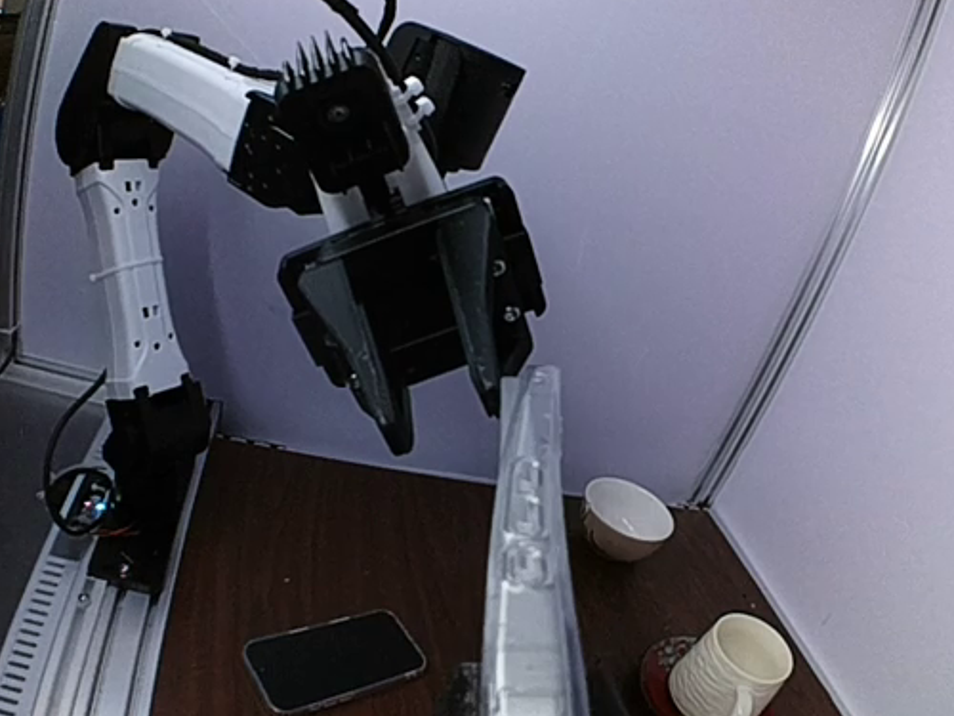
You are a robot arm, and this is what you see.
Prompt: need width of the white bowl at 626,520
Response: About 10.6 centimeters, judging by the image.

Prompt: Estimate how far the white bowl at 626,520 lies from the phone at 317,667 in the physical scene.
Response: It comes to 41.8 centimeters.

